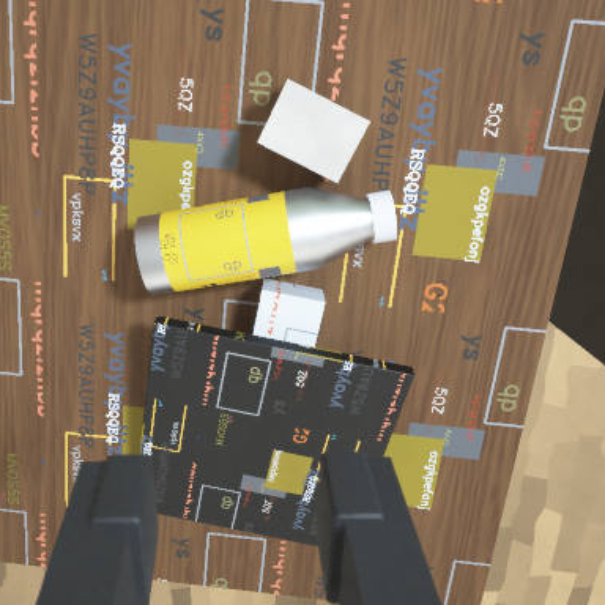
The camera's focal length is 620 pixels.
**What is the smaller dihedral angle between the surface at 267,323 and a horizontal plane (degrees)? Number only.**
0

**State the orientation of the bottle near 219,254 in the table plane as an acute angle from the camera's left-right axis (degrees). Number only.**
9

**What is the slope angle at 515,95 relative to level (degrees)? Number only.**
0

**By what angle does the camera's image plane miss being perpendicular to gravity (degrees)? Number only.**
17

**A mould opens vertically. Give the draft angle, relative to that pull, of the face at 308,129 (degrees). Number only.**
90

